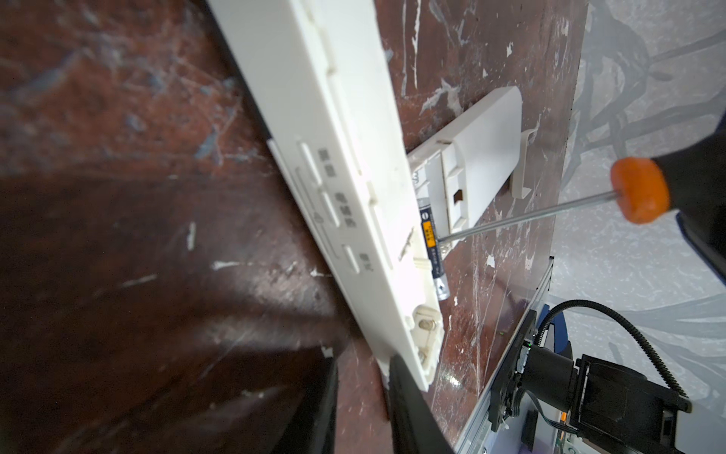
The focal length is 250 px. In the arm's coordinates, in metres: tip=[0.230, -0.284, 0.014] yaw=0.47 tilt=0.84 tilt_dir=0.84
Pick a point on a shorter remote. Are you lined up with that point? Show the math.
Shorter remote: pixel (471, 150)
Going straight down, the gripper lands at: (341, 360)
Error right in the picture ≈ 0.069 m
Error up in the picture ≈ 0.078 m
Picture right, in the arm's axes = (cos(yaw), sin(yaw)) = (cos(0.47), sin(0.47)) = (0.892, 0.453)
Picture up, in the arm's axes = (-sin(yaw), cos(yaw)) = (-0.453, 0.892)
Move = error right × picture right + error up × picture up = 0.069 × (0.892, 0.453) + 0.078 × (-0.453, 0.892) = (0.026, 0.101) m
New position = tip + move = (0.230, -0.284) + (0.026, 0.101) = (0.256, -0.183) m
Length of the move = √(0.026² + 0.101²) = 0.104 m
Lined up (within 0.02 m)? 0.104 ≥ 0.02, so no
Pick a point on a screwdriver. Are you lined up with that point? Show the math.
Screwdriver: pixel (640, 190)
Going straight down, the gripper lands at: (341, 360)
Error right in the picture ≈ 0.056 m
Error up in the picture ≈ 0.064 m
Picture right, in the arm's axes = (cos(yaw), sin(yaw)) = (cos(0.47), sin(0.47)) = (0.892, 0.453)
Picture up, in the arm's axes = (-sin(yaw), cos(yaw)) = (-0.453, 0.892)
Move = error right × picture right + error up × picture up = 0.056 × (0.892, 0.453) + 0.064 × (-0.453, 0.892) = (0.021, 0.082) m
New position = tip + move = (0.230, -0.284) + (0.021, 0.082) = (0.251, -0.202) m
Length of the move = √(0.021² + 0.082²) = 0.085 m
Lined up (within 0.02 m)? 0.085 ≥ 0.02, so no
